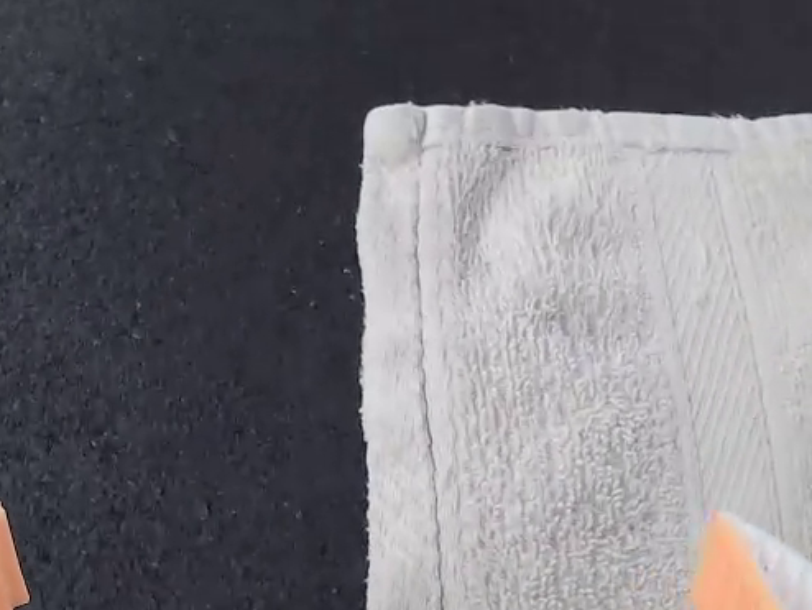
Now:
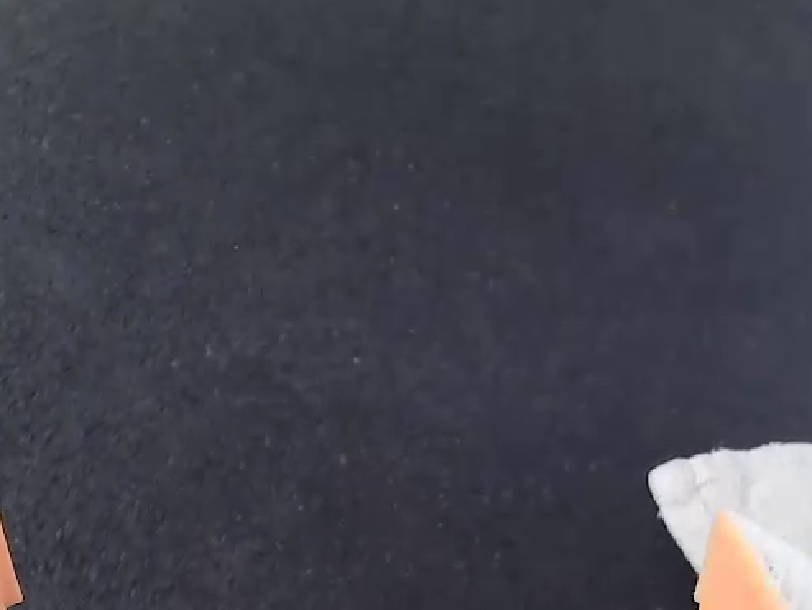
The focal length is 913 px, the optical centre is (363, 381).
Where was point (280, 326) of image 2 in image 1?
[256, 582]
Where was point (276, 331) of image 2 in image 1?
[252, 591]
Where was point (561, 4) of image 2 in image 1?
out of view
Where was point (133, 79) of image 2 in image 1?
[23, 166]
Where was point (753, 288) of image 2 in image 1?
out of view
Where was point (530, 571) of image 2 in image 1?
out of view
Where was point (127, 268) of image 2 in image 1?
[38, 508]
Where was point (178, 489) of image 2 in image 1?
out of view
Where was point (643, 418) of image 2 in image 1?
out of view
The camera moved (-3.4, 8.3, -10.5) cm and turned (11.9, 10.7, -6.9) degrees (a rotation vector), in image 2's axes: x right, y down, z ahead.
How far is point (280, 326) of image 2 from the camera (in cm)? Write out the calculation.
Same point in image 1: (256, 582)
Lens distortion: small
Corrected for the turn = (256, 582) rotated by (-11.9, -10.7, 6.9) degrees = (23, 780)
Shift in y = 780 - 326 = 454 px
Pixels from centre = 780 - 381 = 399 px
Depth = (focal length * move down - pixels from centre * move ahead) / shift = (913 * 8.3 - 399 * (-10.5)) / 454 = (7577.9 - (-4189.5)) / 454 = 11767.4 / 454 = 25.9 cm
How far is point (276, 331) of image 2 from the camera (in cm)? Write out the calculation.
Same point in image 1: (252, 591)
Lens distortion: small
Corrected for the turn = (252, 591) rotated by (-11.9, -10.7, 6.9) degrees = (17, 791)
Shift in y = 791 - 331 = 460 px
Pixels from centre = 791 - 381 = 410 px
Depth = (focal length * move down - pixels from centre * move ahead) / shift = (913 * 8.3 - 410 * (-10.5)) / 460 = (7577.9 - (-4305)) / 460 = 11882.9 / 460 = 25.8 cm
